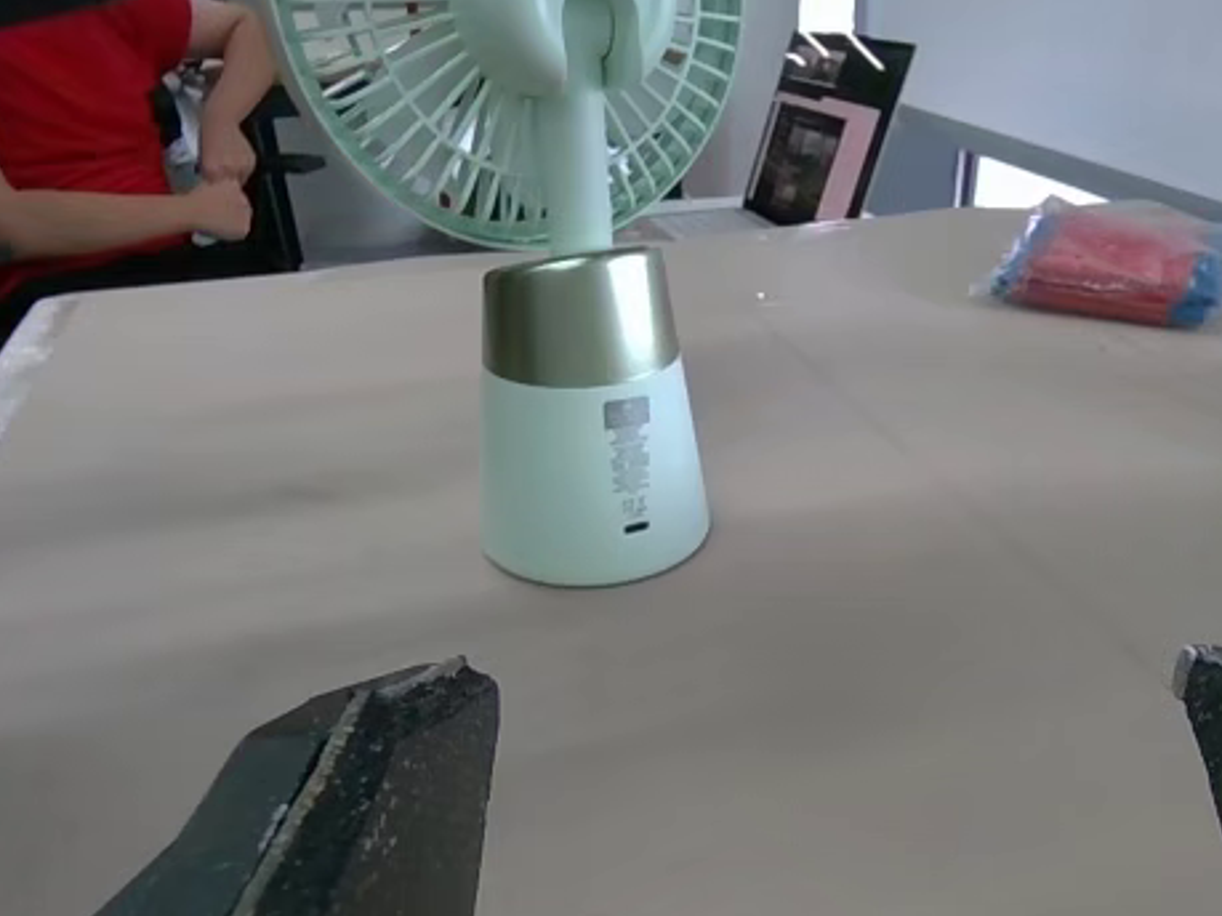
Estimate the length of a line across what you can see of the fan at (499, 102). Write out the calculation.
True size ≈ 12.6 cm
Endpoints: (299, 102), (725, 102)
Apparent size = 725 − 299 = 426 px
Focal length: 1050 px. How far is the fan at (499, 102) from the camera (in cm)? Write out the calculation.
Depth = focal length × true size / apparent size = 1050 × 12.6 / 426 = 31.1 cm
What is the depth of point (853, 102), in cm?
104.9
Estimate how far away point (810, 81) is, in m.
1.105
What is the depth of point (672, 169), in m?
0.333
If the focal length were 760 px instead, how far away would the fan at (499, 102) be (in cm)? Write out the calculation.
Depth = focal length × true size / apparent size = 760 × 12.6 / 426 = 22.5 cm
